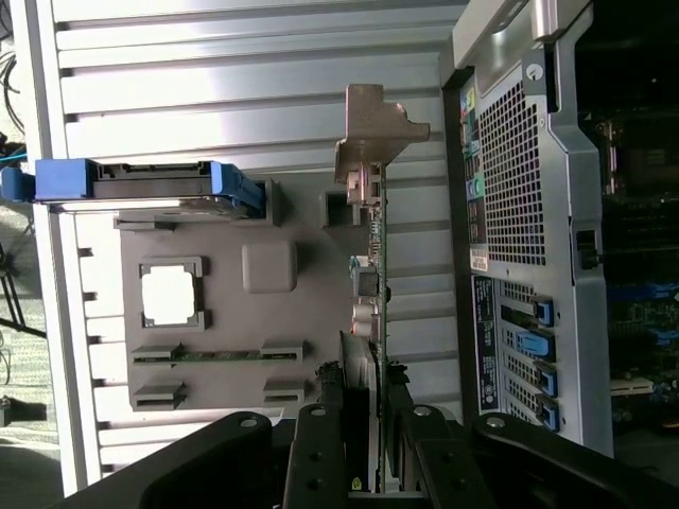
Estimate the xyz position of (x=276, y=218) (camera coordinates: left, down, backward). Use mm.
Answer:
(51, -34, -347)

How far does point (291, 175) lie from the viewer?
36.9cm

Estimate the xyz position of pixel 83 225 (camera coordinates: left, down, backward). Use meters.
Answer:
(0.231, -0.031, -0.375)

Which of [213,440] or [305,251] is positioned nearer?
[213,440]

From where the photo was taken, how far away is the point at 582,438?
21.3 cm

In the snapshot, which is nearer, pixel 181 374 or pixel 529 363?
pixel 529 363

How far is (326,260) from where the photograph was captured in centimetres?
37.2

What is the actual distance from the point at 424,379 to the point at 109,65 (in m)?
0.401

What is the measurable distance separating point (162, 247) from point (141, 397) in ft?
0.422

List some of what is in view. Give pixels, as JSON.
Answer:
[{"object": "card", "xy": [368, 275]}]

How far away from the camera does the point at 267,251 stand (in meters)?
0.230

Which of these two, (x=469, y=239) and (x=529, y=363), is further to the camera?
(x=469, y=239)

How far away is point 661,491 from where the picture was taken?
0.076 m

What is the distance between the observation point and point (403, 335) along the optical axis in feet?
1.245

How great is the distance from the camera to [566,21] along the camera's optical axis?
8.19 inches

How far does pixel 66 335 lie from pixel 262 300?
0.604ft

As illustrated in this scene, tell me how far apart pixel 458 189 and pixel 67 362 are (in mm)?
384

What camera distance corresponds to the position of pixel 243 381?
1.224 feet
